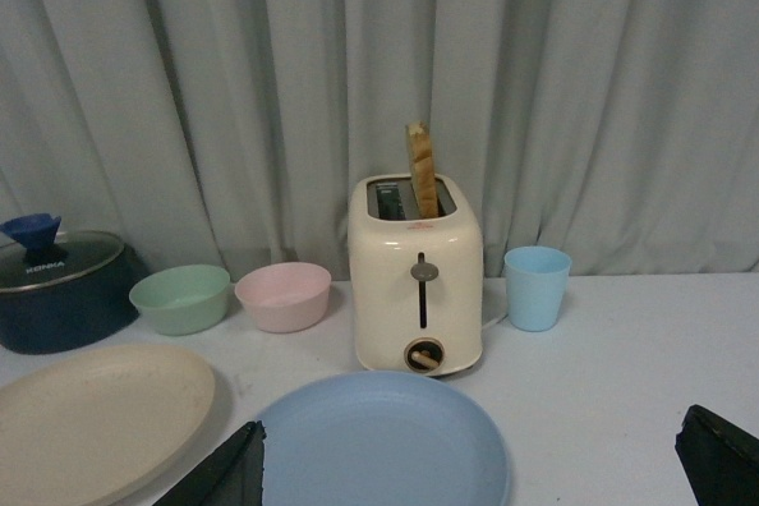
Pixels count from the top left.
In the approach direction, what's the distance between the fingertips and the blue plate at (372, 477) (inches)?
approximately 8.5 inches
If I wanted my jaws lined up with the blue plate at (372, 477), how far would I slide sideways (inches)?
1.5 inches to the left
From the end effector's own viewpoint, up or down to point at the blue plate at (372, 477)?
down
